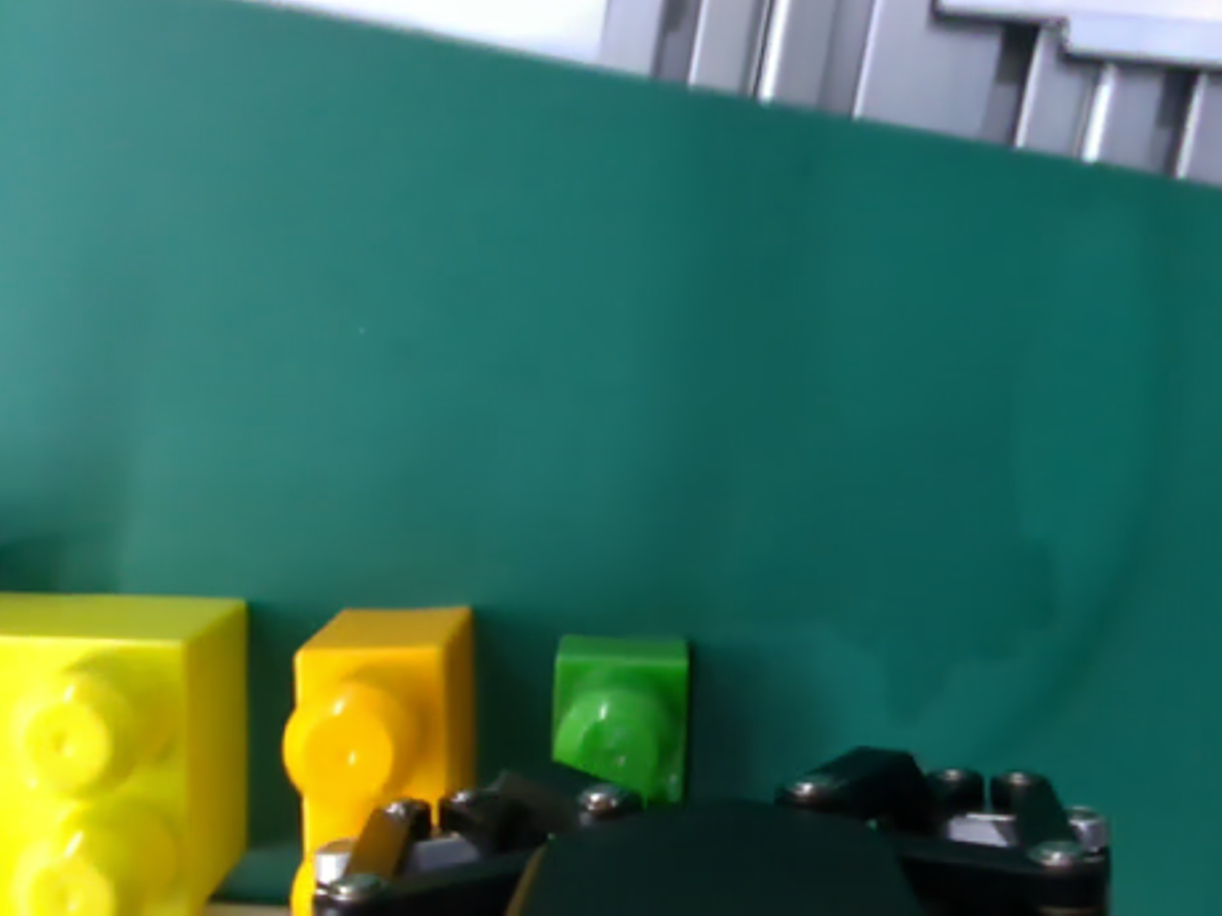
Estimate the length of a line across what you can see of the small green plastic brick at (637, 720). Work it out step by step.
Real size ≈ 2.9 cm
Endpoints: (556, 718), (686, 722)
Size in the image = sqrt((686 - 556)^2 + (722 - 718)^2) = 130 px
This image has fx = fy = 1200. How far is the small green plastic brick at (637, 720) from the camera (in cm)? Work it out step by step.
Distance = focal length * real size / size in the image = 1200 * 2.9 / 130 = 26.8 cm
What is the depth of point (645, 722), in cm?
26.2
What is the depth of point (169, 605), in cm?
28.4
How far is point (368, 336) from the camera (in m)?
0.288
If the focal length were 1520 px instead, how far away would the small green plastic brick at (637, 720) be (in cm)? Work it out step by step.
Distance = focal length * real size / size in the image = 1520 * 2.9 / 130 = 33.9 cm
